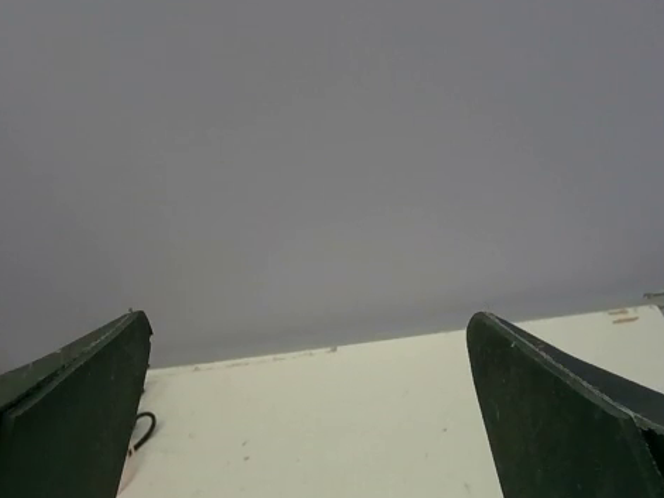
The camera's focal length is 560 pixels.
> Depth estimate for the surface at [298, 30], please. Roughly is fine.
0.67 m
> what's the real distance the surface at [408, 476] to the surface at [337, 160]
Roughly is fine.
0.40 m
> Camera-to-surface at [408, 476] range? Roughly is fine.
0.60 m
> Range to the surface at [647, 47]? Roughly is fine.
0.63 m
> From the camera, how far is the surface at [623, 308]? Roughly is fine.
0.75 m
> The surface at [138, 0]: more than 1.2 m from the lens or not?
no
